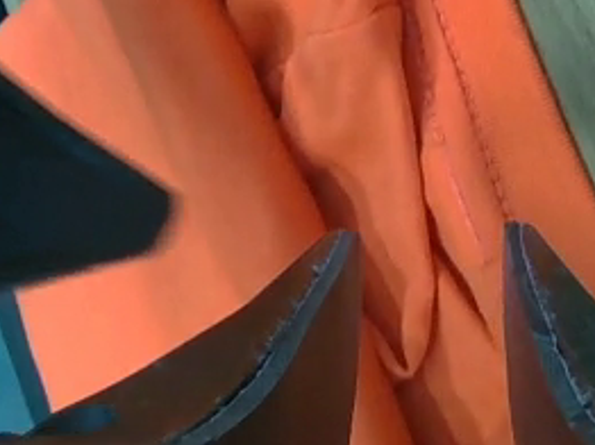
please estimate depth for the spot at (176, 398)
Measure in centimeters. Roughly is fine.
=> 8
The spot at (1, 430) vs the spot at (489, 350), which is nearer the lens?
=> spot at (489, 350)
The spot at (589, 391) to the spot at (571, 126), how far in centimeters? Roughly is fine.
=> 10
Say the depth of the spot at (589, 391). Measure in centimeters. Roughly is fine.
=> 8
What's the depth to the spot at (480, 85) in centimeters? Roughly is fine.
=> 18
Out of the spot at (132, 291) and the spot at (571, 126), which one is the farther away?
=> spot at (132, 291)
